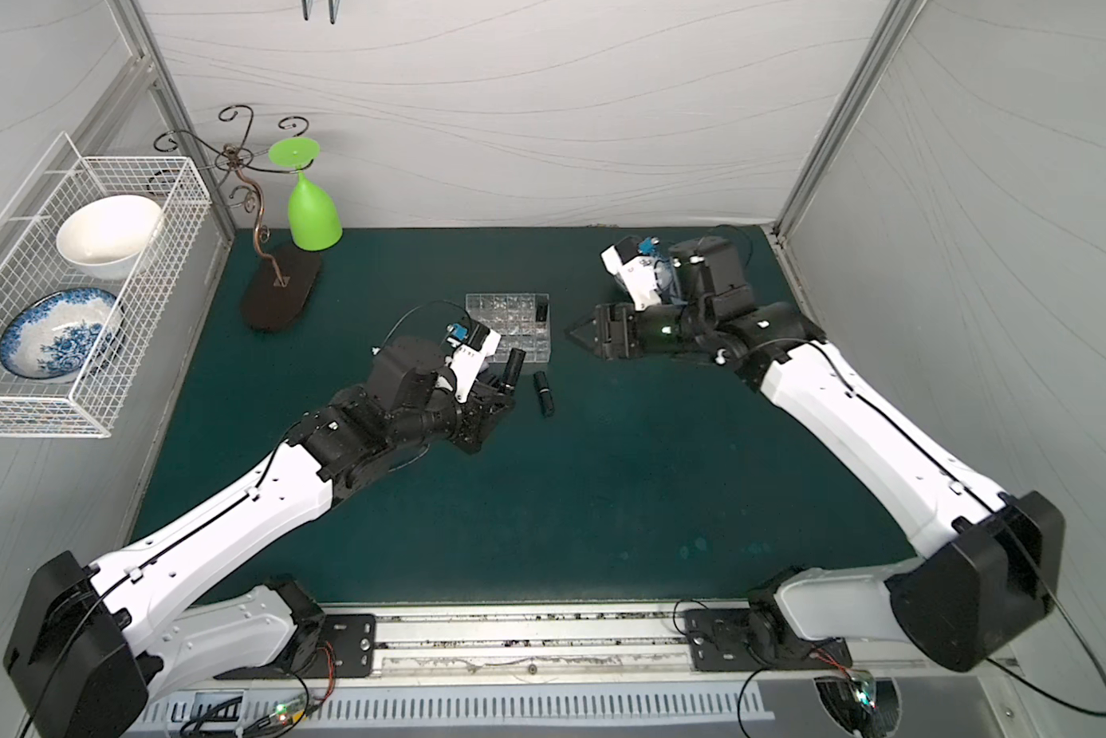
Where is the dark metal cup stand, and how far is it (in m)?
(276, 298), 1.101 m
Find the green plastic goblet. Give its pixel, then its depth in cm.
(315, 225), 94.4 cm
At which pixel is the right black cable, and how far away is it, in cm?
(697, 601), 74.6 cm
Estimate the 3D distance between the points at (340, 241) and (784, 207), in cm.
92.5
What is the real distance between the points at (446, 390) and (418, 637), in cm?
34.3
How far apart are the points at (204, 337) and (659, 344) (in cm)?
82.2
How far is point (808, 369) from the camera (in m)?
0.525
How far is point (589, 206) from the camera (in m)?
1.246
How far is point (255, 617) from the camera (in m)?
0.592
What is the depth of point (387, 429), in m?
0.573
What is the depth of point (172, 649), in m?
0.488
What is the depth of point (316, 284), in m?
1.128
